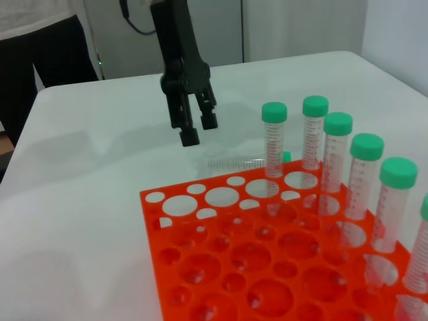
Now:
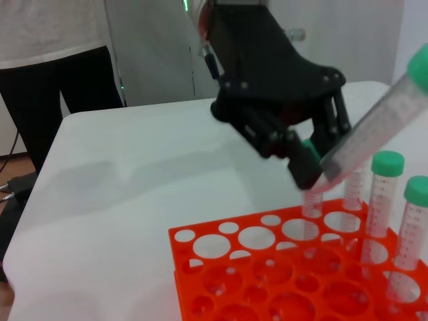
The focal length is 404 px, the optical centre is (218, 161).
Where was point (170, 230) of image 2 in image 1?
[141, 193]
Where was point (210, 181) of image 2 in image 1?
[184, 149]
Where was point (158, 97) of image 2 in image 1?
[136, 72]
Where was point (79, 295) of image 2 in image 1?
[57, 256]
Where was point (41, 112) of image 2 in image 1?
[16, 87]
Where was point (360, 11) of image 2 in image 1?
out of view
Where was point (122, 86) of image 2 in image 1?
[99, 61]
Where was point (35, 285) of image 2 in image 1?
[15, 248]
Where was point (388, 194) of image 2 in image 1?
[339, 152]
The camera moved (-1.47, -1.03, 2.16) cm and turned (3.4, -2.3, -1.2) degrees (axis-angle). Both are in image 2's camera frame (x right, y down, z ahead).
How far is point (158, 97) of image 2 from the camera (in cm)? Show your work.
Same point in image 1: (136, 72)
Lens distortion: small
Corrected for the turn = (136, 72) rotated by (-3.4, 2.3, 1.2) degrees = (155, 96)
Shift in x = 155 - 158 = -3 px, too small to triangulate
Depth by eye ≈ 190.9 cm
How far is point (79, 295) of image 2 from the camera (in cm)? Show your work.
Same point in image 1: (57, 256)
Lens distortion: small
Corrected for the turn = (57, 256) rotated by (-3.4, 2.3, 1.2) degrees = (71, 277)
Shift in y = 277 - 295 = -18 px
Pixels from centre = 277 - 161 = 116 px
Depth = (focal length * move down - pixels from centre * move ahead) / shift = (404 * (-1.03) - 116 * 2.16) / (-18) = (-416.12 - 250.56) / (-18) = -666.68 / (-18) = 37.0 cm
